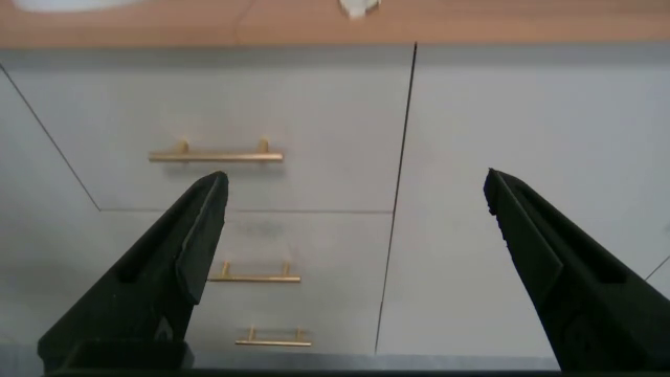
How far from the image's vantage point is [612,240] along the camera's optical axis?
464 mm

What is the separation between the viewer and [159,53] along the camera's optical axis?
29.4cm

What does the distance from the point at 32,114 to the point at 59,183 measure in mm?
105

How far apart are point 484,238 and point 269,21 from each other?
1.248 ft

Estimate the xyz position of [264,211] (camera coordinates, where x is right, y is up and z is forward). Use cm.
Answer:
(-8.9, -2.9, 43.8)

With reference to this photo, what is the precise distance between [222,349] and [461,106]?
70.9 cm

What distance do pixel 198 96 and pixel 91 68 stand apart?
0.092 metres

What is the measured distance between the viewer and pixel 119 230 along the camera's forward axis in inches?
18.63

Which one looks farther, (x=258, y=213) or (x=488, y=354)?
(x=488, y=354)

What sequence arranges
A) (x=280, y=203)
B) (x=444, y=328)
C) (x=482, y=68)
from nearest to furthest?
(x=482, y=68)
(x=280, y=203)
(x=444, y=328)

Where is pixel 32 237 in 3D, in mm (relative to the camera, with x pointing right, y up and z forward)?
(-437, -71, 493)

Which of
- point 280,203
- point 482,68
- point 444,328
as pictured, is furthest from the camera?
point 444,328

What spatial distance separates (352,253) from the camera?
49.3 cm

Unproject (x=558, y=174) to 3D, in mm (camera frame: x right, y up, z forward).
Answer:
(253, 16, 382)

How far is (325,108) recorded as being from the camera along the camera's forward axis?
0.334 meters

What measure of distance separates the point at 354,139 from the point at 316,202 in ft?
0.342

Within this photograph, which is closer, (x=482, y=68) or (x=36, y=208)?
(x=482, y=68)

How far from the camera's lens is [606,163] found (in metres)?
0.368

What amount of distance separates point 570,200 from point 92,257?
675 mm

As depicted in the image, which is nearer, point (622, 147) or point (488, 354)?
point (622, 147)

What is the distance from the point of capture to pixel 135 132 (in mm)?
355

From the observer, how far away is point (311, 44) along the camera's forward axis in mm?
277

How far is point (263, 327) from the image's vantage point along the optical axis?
658mm
